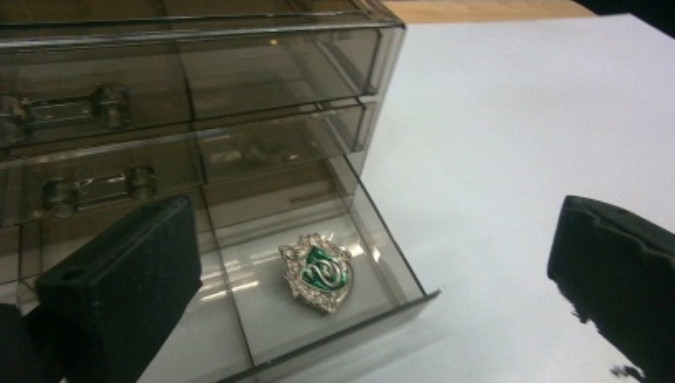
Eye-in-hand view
Query: I want to know how far pixel (x=52, y=150) is from the camera. Reply in plain English.
Result: 11.5 cm from the camera.
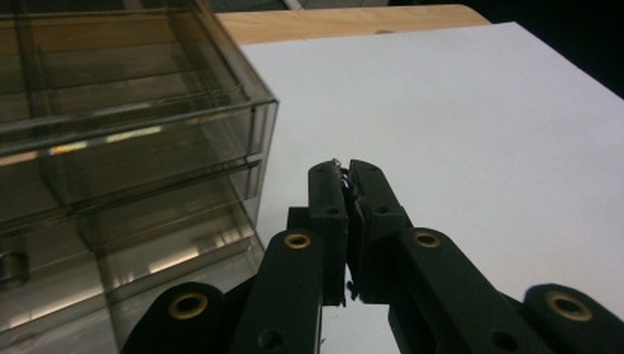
Query: I want to know how far pixel (x=513, y=155) is from the camera. Reply in plain English.
Result: 31.6 cm from the camera.
